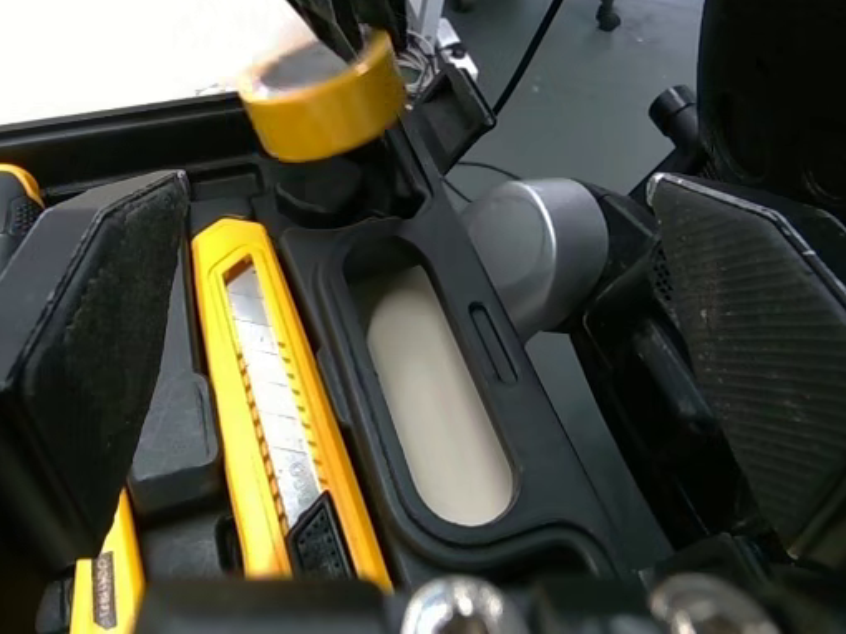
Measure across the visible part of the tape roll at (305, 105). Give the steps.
Real span ~ 4.7 cm
Endpoints: (253, 123), (399, 75)
Span in the image = sqrt((399 - 253)**2 + (123 - 75)**2) = 154 px
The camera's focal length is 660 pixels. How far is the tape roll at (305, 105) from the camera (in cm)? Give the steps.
Distance from the camera = focal length * real span / span in the image = 660 * 4.7 / 154 = 20.1 cm
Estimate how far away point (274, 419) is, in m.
0.181
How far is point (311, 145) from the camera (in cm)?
19.6
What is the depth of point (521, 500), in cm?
16.5
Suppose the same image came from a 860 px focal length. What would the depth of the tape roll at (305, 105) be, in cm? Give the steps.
Distance from the camera = focal length * real span / span in the image = 860 * 4.7 / 154 = 26.2 cm
